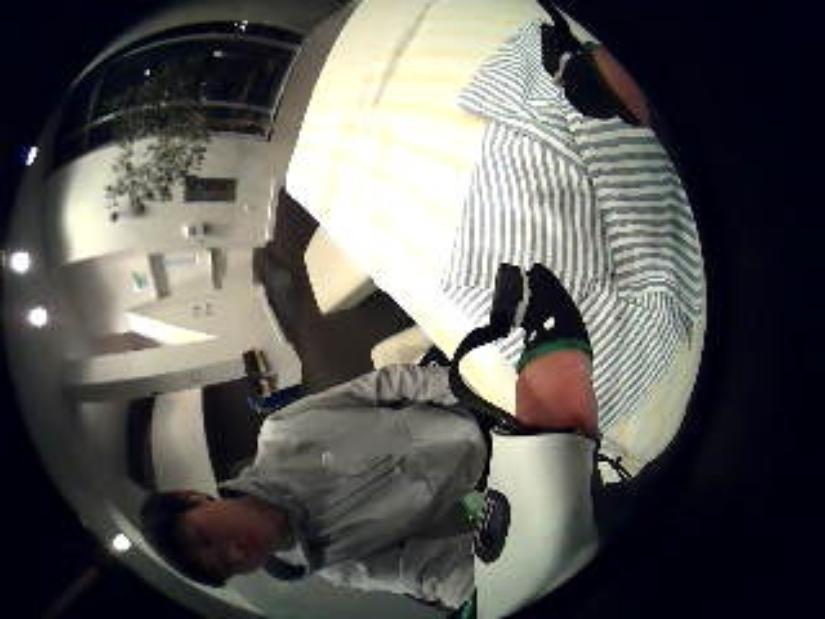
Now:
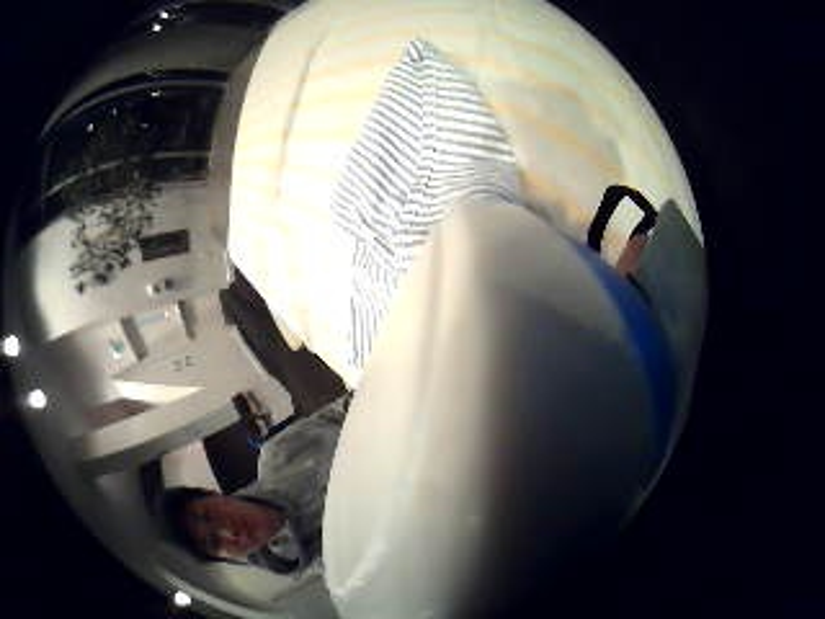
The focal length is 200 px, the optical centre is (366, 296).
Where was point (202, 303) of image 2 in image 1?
[235, 255]
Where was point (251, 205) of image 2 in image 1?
[334, 120]
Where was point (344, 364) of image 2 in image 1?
[427, 300]
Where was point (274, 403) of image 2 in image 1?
[283, 367]
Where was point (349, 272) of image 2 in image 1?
[475, 168]
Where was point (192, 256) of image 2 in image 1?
[235, 206]
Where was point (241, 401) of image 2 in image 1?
[251, 358]
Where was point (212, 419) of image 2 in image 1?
[217, 369]
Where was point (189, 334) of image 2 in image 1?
[215, 283]
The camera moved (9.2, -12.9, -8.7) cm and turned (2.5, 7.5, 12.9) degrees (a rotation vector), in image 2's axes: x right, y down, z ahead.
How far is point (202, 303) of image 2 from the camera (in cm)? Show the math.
Match in image 1: (235, 255)
Lens distortion: too large to triangulate
Estimated depth ~ 299.6 cm
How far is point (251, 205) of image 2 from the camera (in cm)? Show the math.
Match in image 1: (334, 120)
Lens distortion: too large to triangulate
Estimated depth ~ 46.6 cm
